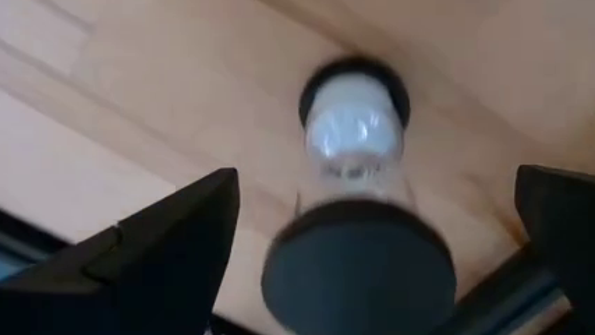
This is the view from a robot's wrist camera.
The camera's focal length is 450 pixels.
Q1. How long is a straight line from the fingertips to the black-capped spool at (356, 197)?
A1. 0.9 cm

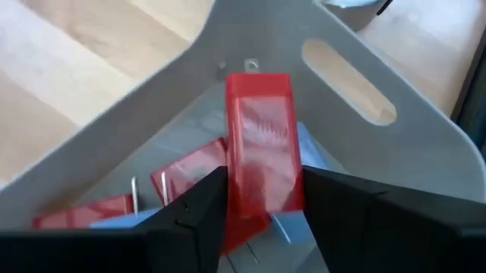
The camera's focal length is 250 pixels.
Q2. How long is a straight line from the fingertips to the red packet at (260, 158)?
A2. 1.8 cm

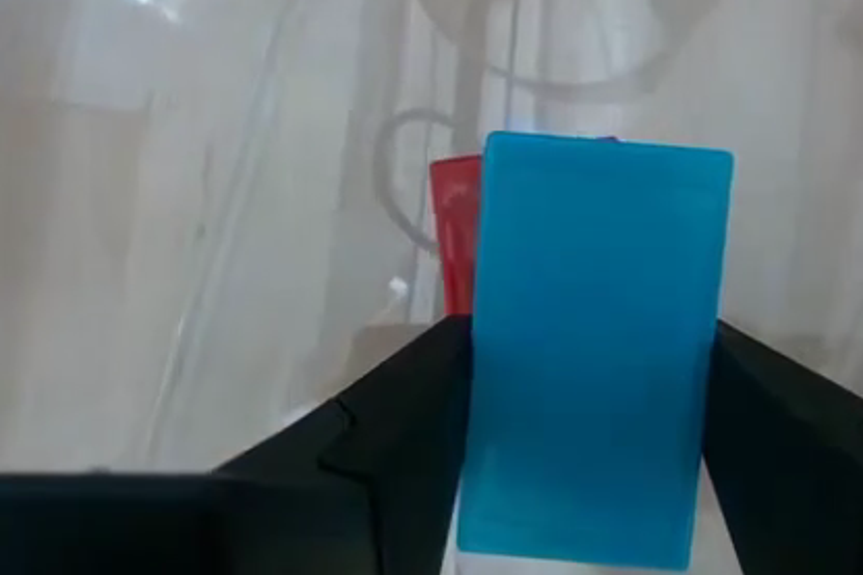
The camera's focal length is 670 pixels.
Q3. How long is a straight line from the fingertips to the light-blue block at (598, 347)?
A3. 1.4 cm

